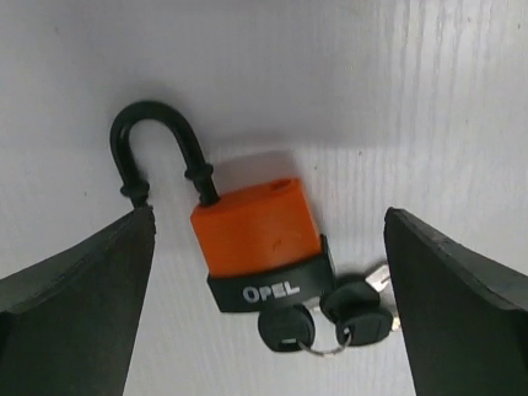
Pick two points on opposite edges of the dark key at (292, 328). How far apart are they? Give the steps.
Actual size ≈ 2.2 cm
Endpoints: (259, 334), (313, 325)
Size in pixels = √((313 - 259)² + (334 - 325)²) = 55 px
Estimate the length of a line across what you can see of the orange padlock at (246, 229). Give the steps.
Actual size ≈ 9.2 cm
Endpoints: (140, 102), (306, 300)
Size in pixels = √((306 - 140)² + (300 - 102)²) = 258 px
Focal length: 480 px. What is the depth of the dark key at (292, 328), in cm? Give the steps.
Depth = focal length · actual size / size in pixels = 480 · 2.2 / 55 = 19.2 cm
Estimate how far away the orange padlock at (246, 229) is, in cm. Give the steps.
Depth = focal length · actual size / size in pixels = 480 · 9.2 / 258 = 17.1 cm
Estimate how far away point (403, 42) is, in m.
0.156
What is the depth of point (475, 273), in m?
0.093
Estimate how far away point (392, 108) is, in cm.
16.5
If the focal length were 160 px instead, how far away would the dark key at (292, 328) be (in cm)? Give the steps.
Depth = focal length · actual size / size in pixels = 160 · 2.2 / 55 = 6.4 cm
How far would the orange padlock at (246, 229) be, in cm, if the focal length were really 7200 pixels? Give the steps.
Depth = focal length · actual size / size in pixels = 7200 · 9.2 / 258 = 256.7 cm
